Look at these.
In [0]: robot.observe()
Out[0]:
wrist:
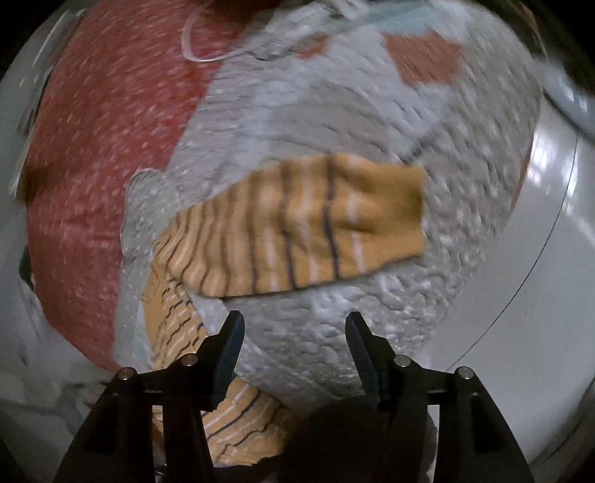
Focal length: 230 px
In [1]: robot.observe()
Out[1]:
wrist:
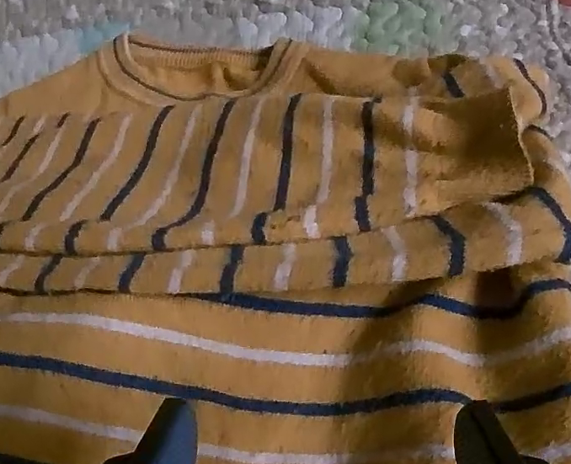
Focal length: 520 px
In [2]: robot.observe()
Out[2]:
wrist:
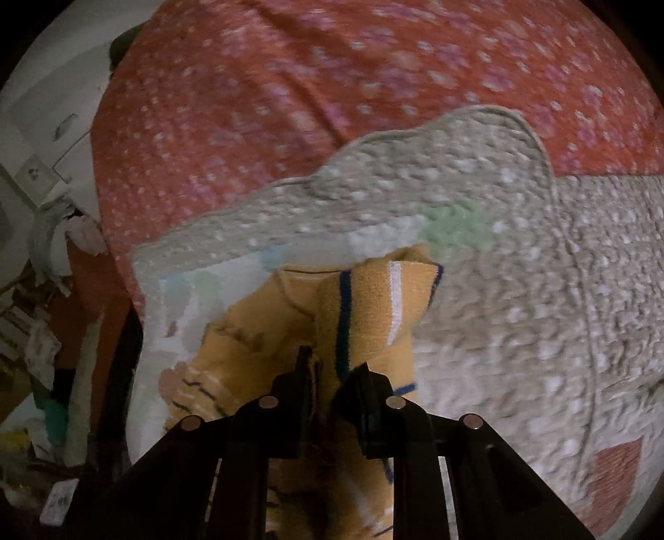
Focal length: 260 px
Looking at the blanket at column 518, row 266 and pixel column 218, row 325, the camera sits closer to the blanket at column 518, row 266.
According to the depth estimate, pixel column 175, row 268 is 0.465 m from the camera.
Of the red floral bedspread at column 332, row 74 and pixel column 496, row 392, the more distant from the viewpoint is the red floral bedspread at column 332, row 74.
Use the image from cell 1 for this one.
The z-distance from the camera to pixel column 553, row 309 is 0.166 m.
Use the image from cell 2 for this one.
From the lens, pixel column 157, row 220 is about 0.426 m away.
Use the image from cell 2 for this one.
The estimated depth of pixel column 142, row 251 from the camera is 0.485 m.
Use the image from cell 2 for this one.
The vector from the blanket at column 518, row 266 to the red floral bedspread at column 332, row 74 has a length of 0.261 m.
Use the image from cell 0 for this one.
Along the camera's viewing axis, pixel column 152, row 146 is 0.429 m out.
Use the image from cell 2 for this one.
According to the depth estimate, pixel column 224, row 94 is 0.225 m from the camera.
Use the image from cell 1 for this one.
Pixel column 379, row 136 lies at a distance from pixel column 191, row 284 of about 0.112 m.
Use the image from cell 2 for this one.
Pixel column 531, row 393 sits 0.124 m from the camera.
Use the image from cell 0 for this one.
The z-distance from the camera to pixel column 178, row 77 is 0.368 m.
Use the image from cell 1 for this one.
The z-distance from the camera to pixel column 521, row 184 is 0.195 m.
